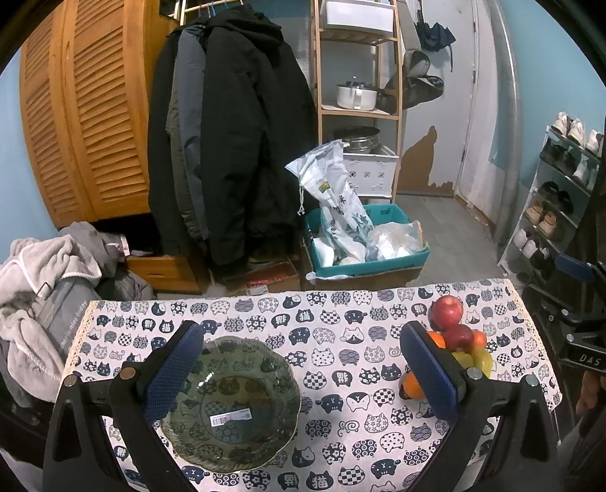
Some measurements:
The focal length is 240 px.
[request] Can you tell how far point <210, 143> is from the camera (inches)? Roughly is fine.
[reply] It's 20 in away.
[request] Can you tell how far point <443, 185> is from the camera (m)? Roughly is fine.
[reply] It's 1.68 m away.
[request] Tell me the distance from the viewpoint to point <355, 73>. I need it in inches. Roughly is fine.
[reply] Estimated at 33 in.
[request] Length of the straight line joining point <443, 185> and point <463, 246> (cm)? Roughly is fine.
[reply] Somewhere around 70 cm.
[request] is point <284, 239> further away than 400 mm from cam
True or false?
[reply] True.
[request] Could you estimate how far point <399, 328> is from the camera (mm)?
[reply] I'd say 443 mm.
